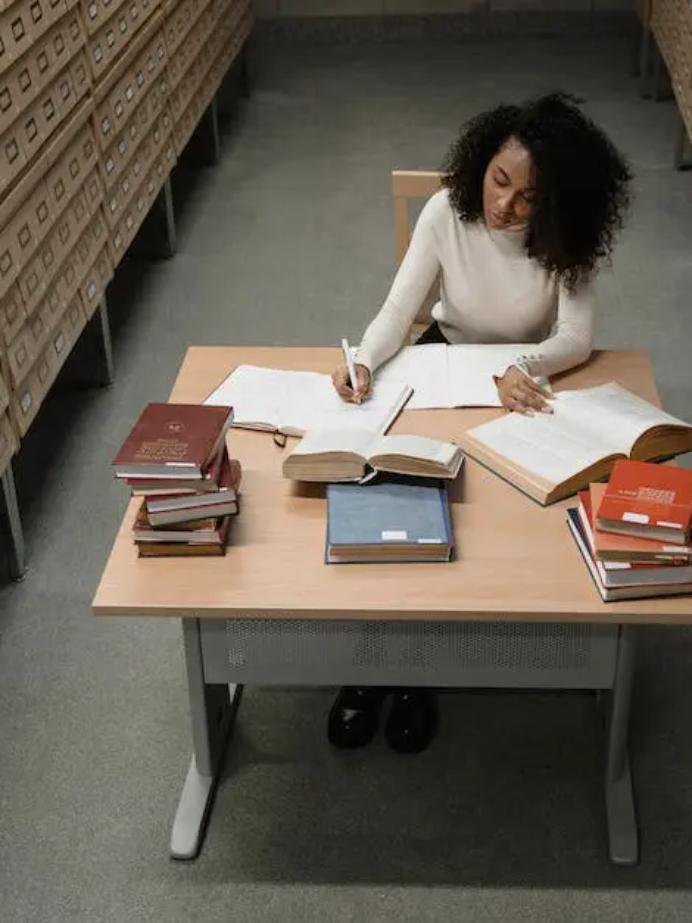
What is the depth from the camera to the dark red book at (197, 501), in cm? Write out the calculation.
Opposite edges: (140, 519), (240, 473)
True size parallel to the image plane ≈ 18.2 cm
Size in pixels = √((240 − 140)² + (519 − 473)²) = 110 px
Focal length ≈ 1330 px
Depth = focal length × true size ÷ size in pixels = 1330 × 18.2 ÷ 110 = 220.1 cm
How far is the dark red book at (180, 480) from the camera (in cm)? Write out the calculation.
Opposite edges: (115, 477), (228, 452)
True size parallel to the image plane ≈ 18.8 cm
Size in pixels = √((228 − 115)² + (477 − 452)²) = 116 px
Depth = focal length × true size ÷ size in pixels = 1330 × 18.8 ÷ 116 = 215.6 cm
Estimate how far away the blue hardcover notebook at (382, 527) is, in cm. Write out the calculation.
Opposite edges: (325, 524), (452, 523)
True size parallel to the image plane ≈ 21.2 cm
Size in pixels = √((452 − 325)² + (524 − 523)²) = 127 px
Depth = focal length × true size ÷ size in pixels = 1330 × 21.2 ÷ 127 = 222.0 cm
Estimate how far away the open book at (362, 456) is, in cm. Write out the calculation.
Opposite edges: (285, 457), (464, 457)
True size parallel to the image plane ≈ 31.3 cm
Size in pixels = 464 − 285 = 179 px
Depth = focal length × true size ÷ size in pixels = 1330 × 31.3 ÷ 179 = 232.6 cm
